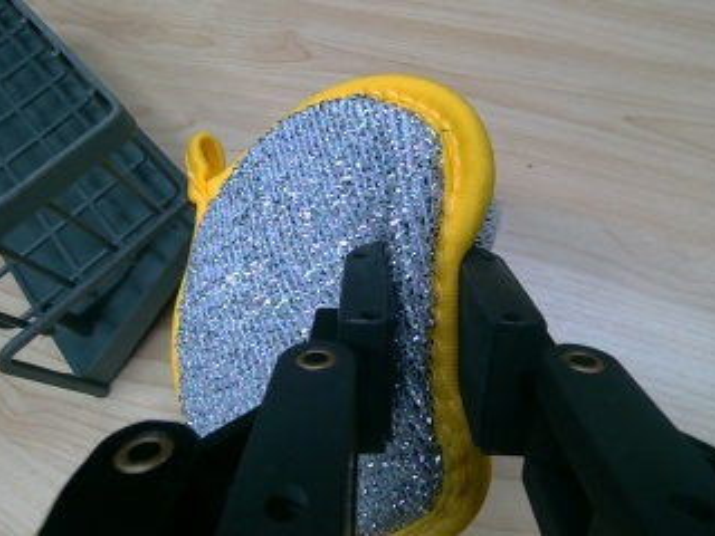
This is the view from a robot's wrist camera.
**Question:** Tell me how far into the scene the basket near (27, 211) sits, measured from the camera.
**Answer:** Maybe 14.0 centimeters.

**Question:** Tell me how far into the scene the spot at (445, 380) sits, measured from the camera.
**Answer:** Maybe 8.8 centimeters.

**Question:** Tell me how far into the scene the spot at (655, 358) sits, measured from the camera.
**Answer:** Maybe 18.2 centimeters.

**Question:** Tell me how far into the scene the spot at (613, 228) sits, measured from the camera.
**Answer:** Maybe 20.6 centimeters.

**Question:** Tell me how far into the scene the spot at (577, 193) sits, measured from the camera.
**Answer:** Maybe 21.6 centimeters.

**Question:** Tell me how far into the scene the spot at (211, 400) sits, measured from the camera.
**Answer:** Maybe 13.0 centimeters.

